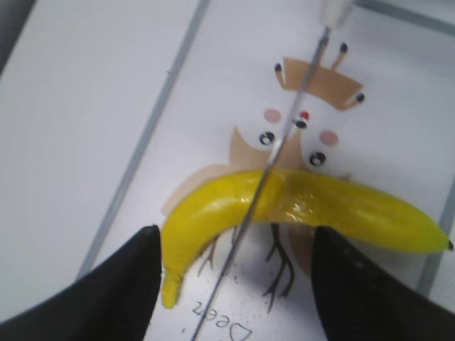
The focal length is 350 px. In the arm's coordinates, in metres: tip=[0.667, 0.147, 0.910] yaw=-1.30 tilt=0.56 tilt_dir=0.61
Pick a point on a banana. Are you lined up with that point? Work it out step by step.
Banana: pixel (313, 199)
Going straight down, the gripper lands at: (270, 238)
Error right in the image ≈ 0.030 m
Error up in the image ≈ 0.026 m
Image right, in the arm's axes = (cos(yaw), sin(yaw)) = (cos(-1.30), sin(-1.30)) = (0.267, -0.964)
Image up, in the arm's axes = (-sin(yaw), cos(yaw)) = (0.964, 0.267)
Move = error right × image right + error up × image up = 0.030 × (0.267, -0.964) + 0.026 × (0.964, 0.267) = (0.033, -0.022) m
New position = tip + move = (0.667, 0.147) + (0.033, -0.022) = (0.700, 0.125) m
Distance to move = √(0.033² + (-0.022)²) = 0.040 m
Lined up (within 0.02 m)? 0.040 ≥ 0.02, so no
